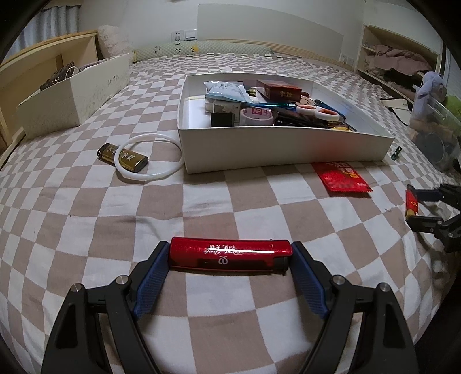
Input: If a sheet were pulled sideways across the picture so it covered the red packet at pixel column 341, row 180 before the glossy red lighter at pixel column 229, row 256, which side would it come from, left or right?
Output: right
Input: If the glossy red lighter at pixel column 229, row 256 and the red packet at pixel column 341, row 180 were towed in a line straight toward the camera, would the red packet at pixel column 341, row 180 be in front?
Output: no
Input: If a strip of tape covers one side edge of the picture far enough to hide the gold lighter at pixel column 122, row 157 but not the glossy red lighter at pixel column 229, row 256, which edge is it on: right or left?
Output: left
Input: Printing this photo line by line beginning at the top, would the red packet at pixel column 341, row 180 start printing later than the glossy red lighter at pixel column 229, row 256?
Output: no
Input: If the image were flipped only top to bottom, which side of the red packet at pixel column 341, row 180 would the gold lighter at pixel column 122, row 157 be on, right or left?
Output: left
